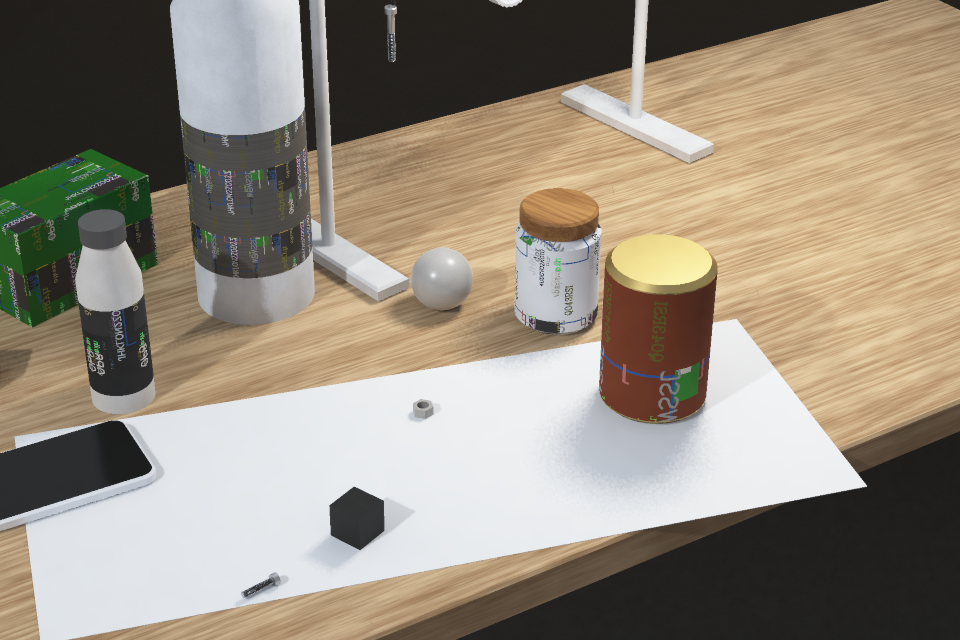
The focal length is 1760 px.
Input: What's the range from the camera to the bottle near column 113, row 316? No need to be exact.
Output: about 4 ft
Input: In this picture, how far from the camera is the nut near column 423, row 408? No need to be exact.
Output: about 4 ft
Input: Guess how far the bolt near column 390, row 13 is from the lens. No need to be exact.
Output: about 4 ft
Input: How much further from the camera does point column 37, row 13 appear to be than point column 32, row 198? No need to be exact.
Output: about 7 ft
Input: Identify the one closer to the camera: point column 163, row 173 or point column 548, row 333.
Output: point column 548, row 333
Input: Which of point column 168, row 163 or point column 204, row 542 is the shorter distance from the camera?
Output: point column 204, row 542
